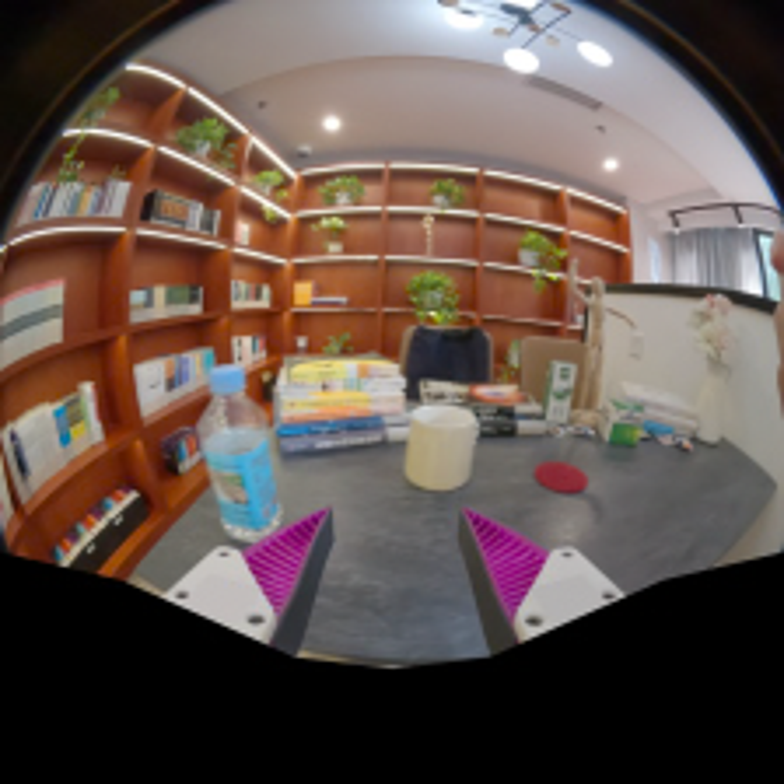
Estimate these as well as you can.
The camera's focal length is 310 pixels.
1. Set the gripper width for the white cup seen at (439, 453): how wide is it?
~78 millimeters
